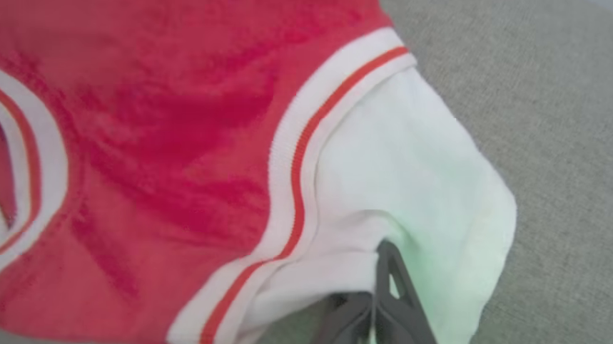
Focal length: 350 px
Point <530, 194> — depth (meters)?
0.160 m
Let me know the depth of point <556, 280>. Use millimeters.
146 mm
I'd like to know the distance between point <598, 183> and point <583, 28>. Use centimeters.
11.2 cm
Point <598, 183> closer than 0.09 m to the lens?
No
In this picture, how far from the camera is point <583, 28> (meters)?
0.206 m
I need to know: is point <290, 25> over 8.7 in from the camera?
No
